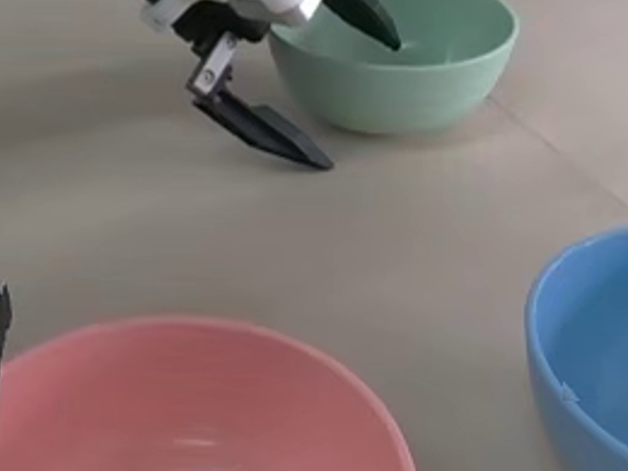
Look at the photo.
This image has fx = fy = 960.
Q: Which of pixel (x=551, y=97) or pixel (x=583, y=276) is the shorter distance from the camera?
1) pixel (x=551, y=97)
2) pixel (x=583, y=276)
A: 2
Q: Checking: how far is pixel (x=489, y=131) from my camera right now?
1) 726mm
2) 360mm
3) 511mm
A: 3
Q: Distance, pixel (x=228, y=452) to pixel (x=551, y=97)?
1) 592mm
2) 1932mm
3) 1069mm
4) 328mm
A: 4
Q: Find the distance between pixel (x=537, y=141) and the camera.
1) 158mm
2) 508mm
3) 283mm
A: 2
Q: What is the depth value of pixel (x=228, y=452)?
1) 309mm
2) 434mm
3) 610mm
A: 1
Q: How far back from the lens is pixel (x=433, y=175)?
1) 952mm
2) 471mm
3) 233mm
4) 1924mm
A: 2
